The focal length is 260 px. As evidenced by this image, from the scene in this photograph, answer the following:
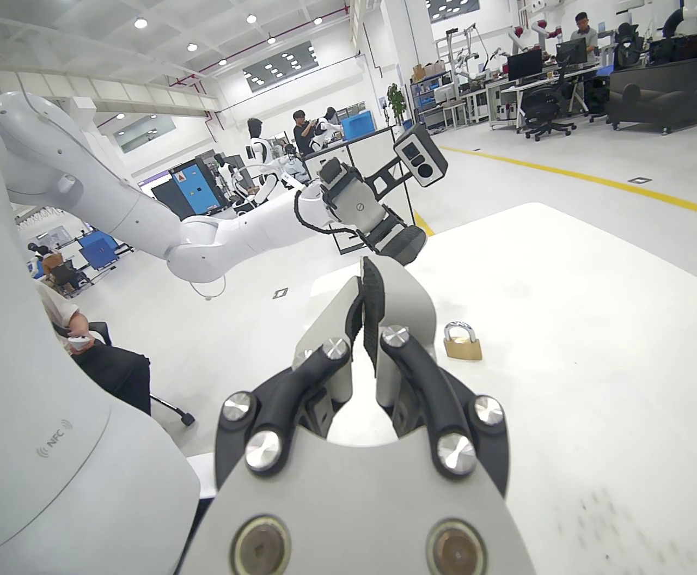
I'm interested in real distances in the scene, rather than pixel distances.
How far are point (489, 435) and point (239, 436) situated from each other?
62 millimetres

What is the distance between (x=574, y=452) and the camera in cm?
21.7

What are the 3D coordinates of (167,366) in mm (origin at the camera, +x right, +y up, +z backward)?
(-1397, -705, -1884)

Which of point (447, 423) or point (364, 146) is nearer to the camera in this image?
point (447, 423)

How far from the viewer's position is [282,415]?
6.4 centimetres

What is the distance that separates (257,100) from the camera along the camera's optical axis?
5501mm

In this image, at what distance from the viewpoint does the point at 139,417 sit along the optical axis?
12.60 inches

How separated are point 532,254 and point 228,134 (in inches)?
263.79

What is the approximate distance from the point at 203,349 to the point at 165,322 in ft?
3.132

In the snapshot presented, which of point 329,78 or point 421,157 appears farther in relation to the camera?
point 329,78

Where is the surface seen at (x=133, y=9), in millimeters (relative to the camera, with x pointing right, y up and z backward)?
(-2760, 3274, -2811)

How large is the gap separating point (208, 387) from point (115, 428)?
1.483m

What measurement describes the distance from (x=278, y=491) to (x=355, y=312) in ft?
0.227

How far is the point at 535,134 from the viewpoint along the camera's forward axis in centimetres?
356.1

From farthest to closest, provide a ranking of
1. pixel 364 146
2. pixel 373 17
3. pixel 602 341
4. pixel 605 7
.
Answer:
pixel 373 17 → pixel 605 7 → pixel 364 146 → pixel 602 341

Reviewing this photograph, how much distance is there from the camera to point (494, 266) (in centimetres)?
48.1

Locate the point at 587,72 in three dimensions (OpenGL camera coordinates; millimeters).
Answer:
(3176, 2709, -3270)

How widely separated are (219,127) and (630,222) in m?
6.743

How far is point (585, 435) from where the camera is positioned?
0.224 metres

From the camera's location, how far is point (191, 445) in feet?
3.983

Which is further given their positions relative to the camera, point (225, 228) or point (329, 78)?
point (329, 78)

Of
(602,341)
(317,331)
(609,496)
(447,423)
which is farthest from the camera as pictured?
(602,341)

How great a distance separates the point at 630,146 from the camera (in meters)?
2.326
